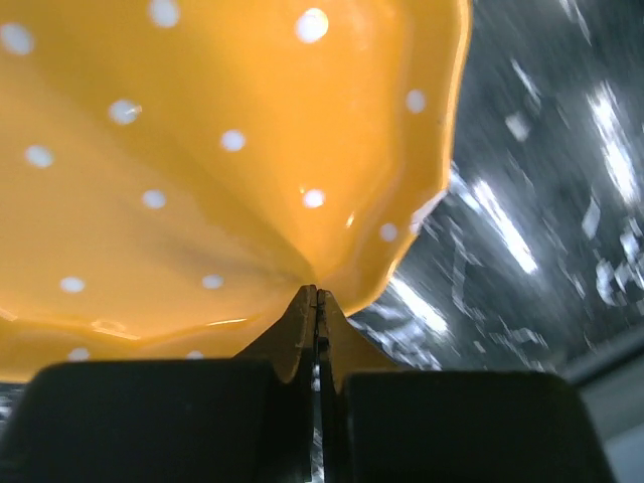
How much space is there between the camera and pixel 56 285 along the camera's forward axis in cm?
14.0

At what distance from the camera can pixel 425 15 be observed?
10.9 centimetres

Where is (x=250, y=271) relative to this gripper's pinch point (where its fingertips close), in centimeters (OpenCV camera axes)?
(-2.6, -0.9, -0.1)

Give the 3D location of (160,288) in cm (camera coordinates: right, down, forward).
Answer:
(-6.1, 1.6, 14.7)

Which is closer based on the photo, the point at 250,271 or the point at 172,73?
the point at 172,73

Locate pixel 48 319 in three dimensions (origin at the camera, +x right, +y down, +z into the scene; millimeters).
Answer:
(-105, 28, 148)

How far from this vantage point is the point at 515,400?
3.2 cm

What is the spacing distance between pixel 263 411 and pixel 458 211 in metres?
0.148

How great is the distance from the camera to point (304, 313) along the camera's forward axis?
0.356ft

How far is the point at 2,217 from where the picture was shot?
0.405 feet

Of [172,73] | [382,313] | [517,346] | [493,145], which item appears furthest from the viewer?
[517,346]

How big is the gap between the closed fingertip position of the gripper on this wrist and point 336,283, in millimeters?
9

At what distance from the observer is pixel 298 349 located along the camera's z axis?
84 millimetres

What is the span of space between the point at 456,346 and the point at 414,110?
0.499 feet

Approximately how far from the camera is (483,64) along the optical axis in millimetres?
131

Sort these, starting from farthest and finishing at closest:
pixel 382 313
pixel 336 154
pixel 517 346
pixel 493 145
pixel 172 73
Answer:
pixel 517 346, pixel 382 313, pixel 493 145, pixel 336 154, pixel 172 73

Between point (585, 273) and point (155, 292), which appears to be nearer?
point (155, 292)

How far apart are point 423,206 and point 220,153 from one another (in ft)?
0.225

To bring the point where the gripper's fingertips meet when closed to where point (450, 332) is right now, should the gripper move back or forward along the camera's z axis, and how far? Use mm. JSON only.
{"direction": "forward", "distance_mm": 66}

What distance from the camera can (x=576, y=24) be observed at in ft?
0.421

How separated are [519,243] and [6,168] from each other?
20.0 cm

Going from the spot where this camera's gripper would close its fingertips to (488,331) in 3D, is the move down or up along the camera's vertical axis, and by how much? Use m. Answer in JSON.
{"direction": "down", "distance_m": 0.030}

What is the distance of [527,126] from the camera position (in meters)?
0.148

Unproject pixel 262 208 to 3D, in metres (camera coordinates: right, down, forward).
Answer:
(-0.021, -0.013, 0.135)

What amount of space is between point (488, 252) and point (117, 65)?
6.42 inches

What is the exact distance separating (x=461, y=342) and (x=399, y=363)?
37mm

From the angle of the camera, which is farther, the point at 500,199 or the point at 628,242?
the point at 628,242
